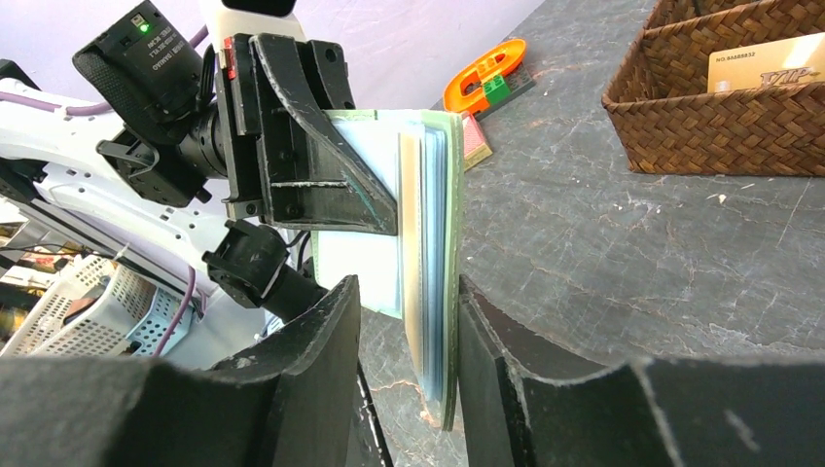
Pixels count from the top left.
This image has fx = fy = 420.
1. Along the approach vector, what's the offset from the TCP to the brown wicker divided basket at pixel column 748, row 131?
Approximately 5.8 inches.
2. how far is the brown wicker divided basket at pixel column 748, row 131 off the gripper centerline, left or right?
It's 8.9 inches right.
